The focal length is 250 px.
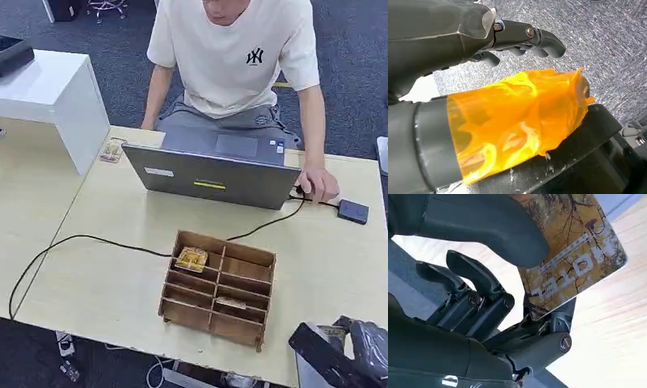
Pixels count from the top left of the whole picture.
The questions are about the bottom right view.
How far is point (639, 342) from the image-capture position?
0.26m

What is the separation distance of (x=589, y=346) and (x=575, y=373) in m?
0.07

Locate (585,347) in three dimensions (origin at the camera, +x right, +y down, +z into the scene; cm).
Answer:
(8.3, 6.8, 29.0)

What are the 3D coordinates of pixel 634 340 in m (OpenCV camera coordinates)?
(0.131, 0.055, 0.260)

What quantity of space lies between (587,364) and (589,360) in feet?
0.04

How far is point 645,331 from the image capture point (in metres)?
0.25

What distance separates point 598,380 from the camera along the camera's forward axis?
33.3 centimetres

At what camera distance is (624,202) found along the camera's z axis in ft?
0.47

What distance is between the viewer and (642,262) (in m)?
0.20

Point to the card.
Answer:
(569, 247)

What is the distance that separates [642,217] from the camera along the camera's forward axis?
6.76 inches

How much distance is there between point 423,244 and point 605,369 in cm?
25.8

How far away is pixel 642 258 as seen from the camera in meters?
0.19

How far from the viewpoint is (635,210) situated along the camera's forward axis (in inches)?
6.71
